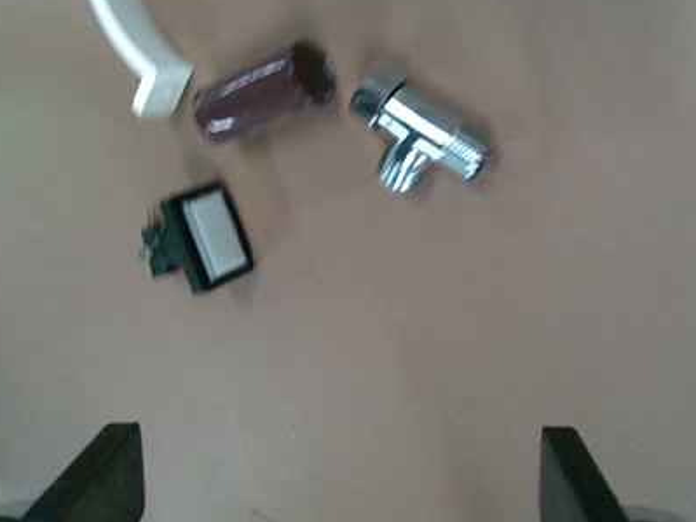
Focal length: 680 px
Query: How far do the fingertips need to slide left or right to match up with the black white-faced button? Round it.
Result: 3in to the left.
Query: In the end effector's frame, what is the left/right and up/down move toward the chrome fitting? Round it.
Result: 1in to the right / 3in up.
Query: Which way should you move, and how far in each direction, so you point directly at the brown block? Round it.
Result: 2in to the left / 4in up.
Query: Along the approach axis only, how far from the fingertips to the brown block? Round it.
Result: About 5in.
Query: How much more must the gripper move forward for its fingers to be level with the black white-faced button? Round it.
Result: About 7in.
Query: Report the distance the chrome fitting lies ahead of the fingertips along the gripper's heading. Round it.
Result: About 4in.
